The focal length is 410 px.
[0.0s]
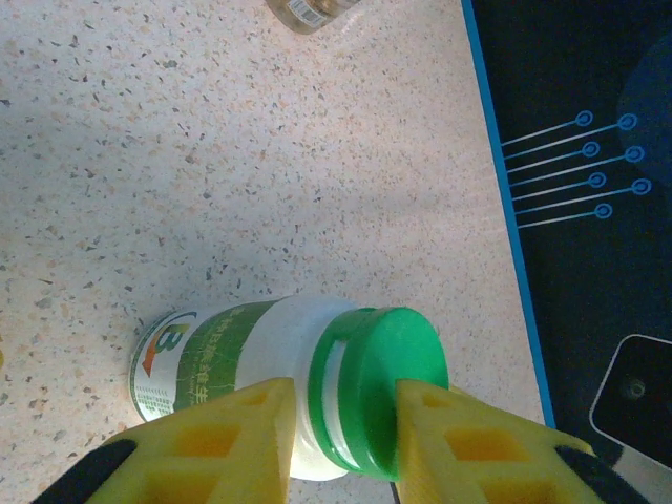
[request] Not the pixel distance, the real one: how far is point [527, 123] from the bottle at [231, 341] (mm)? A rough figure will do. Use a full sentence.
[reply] The straight-line distance between point [527, 123] and the bottle at [231, 341] is 513 mm.
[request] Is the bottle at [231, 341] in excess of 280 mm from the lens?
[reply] No
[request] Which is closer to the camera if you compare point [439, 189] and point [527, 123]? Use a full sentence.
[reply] Between point [439, 189] and point [527, 123], the one more in the foreground is point [439, 189].
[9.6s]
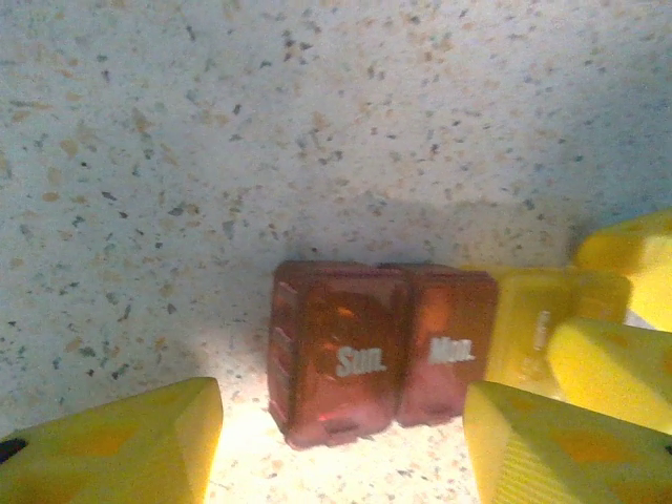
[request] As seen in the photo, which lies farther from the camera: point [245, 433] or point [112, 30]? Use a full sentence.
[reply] Between point [245, 433] and point [112, 30], the more distant from the lens is point [245, 433].
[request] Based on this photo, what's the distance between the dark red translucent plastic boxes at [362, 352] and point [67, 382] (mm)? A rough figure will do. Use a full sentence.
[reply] Going straight from the dark red translucent plastic boxes at [362, 352] to point [67, 382] covers 64 mm.
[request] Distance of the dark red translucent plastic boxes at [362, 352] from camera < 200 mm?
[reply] Yes
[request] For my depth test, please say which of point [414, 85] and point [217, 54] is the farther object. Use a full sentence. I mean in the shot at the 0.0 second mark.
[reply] Of point [414, 85] and point [217, 54], the more distant from the viewpoint is point [414, 85].
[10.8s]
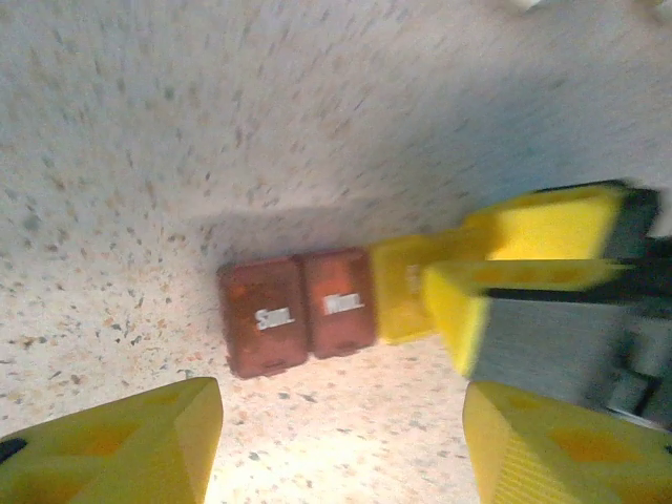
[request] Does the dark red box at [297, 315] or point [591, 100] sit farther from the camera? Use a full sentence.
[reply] Looking at the dark red box at [297, 315] and point [591, 100], the one further back is point [591, 100].
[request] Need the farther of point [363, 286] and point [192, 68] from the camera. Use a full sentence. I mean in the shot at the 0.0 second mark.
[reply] Looking at point [363, 286] and point [192, 68], the one further back is point [363, 286].
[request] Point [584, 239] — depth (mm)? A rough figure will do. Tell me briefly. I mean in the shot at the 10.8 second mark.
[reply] From the lens, point [584, 239] is about 169 mm away.
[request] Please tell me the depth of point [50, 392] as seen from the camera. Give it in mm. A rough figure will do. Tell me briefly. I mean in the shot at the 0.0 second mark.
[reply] In camera coordinates, point [50, 392] has a depth of 132 mm.
